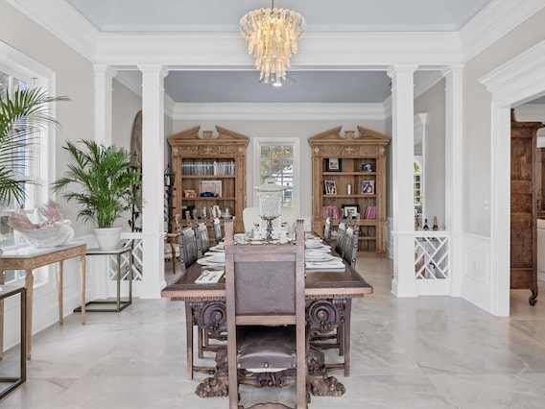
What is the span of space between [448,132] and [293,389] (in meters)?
3.76

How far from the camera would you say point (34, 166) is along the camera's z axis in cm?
387

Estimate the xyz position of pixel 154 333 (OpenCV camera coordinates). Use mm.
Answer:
(-1034, 1135, 3632)

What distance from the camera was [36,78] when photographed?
386cm

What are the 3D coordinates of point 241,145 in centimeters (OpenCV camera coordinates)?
(-58, -110, 770)

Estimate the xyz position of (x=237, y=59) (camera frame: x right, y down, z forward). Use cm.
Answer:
(-41, -171, 486)

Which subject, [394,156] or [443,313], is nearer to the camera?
[443,313]

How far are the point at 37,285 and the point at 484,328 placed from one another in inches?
161

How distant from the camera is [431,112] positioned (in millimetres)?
6120

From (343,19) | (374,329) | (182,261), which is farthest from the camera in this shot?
(343,19)

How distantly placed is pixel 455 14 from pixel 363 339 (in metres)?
3.61

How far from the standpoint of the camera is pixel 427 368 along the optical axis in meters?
2.85

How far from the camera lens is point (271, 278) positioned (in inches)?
75.6

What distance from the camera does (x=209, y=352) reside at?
318 cm

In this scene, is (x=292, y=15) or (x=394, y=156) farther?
(x=394, y=156)

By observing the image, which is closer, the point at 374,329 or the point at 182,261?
the point at 182,261

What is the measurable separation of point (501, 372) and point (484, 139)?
8.34 ft

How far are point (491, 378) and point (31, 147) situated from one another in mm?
4181

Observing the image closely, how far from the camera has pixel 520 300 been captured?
4.79m

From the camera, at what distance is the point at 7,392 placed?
2472mm

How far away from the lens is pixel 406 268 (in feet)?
16.1

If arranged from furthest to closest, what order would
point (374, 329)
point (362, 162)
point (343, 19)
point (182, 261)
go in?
point (362, 162) > point (343, 19) > point (374, 329) > point (182, 261)

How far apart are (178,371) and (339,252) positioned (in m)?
1.53
